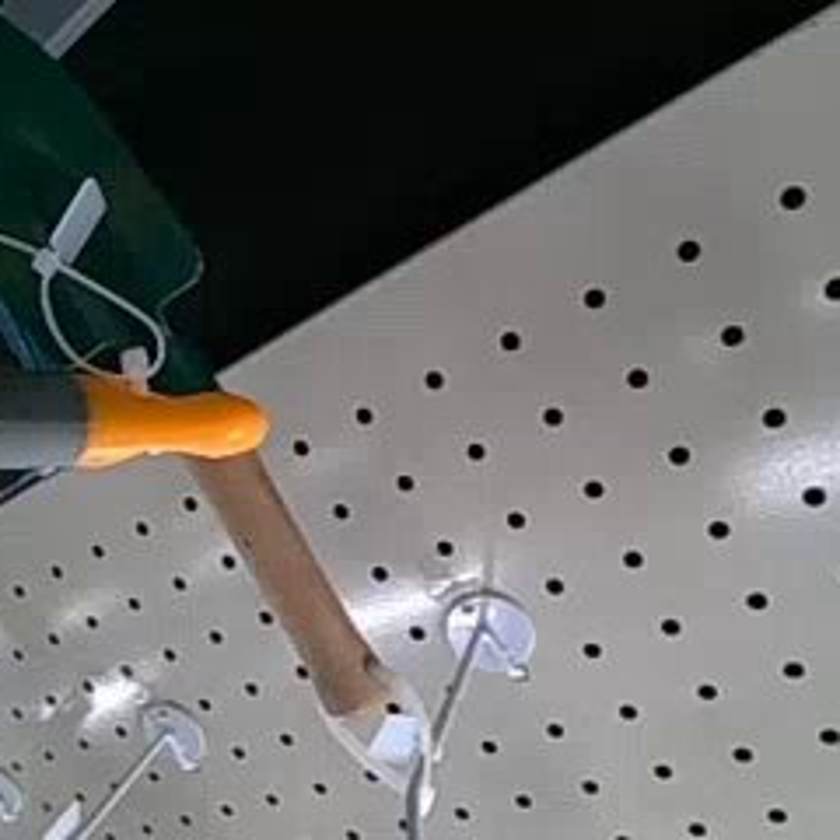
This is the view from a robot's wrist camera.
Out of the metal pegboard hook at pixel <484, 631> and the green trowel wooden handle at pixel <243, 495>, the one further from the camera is the metal pegboard hook.
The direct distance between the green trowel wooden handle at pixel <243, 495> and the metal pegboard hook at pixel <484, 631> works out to 13.2 cm.
